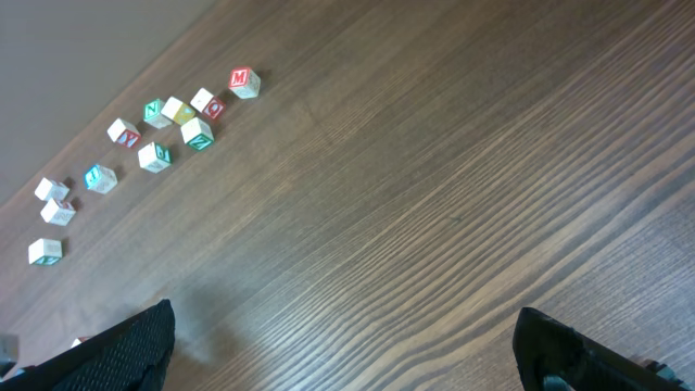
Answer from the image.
**Question:** In three-dimensional space, how far apart are the pale wooden cube at x=51, y=189 and the numbered block at x=244, y=80? Roughly is fine. Write numbers in words.
**Answer:** Thirty-eight centimetres

**Question:** will need to grip the numbered block at x=244, y=80, how wide is it
Roughly is fine. Write numbers in words.
**Answer:** Four centimetres

**Question:** Tell me the distance between the camera and the pale wooden cube at x=51, y=189. Roughly is fine. Write numbers in words.
**Answer:** Fifty-six centimetres

